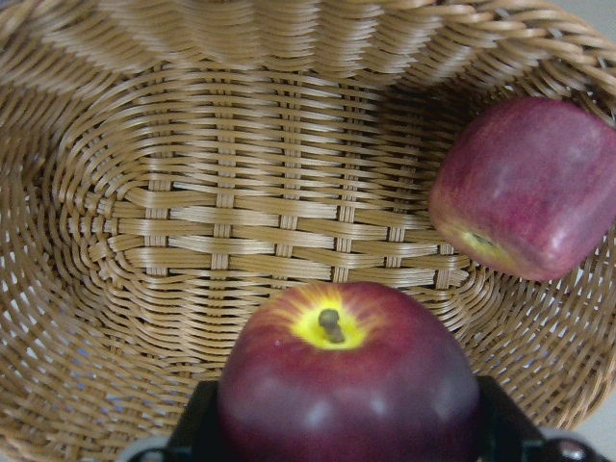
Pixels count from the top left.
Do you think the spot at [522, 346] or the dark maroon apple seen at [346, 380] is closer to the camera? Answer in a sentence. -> It looks like the dark maroon apple seen at [346, 380] is nearer.
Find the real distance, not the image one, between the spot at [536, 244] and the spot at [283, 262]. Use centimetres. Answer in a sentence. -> The distance is about 12.4 cm.
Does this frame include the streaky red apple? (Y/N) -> Y
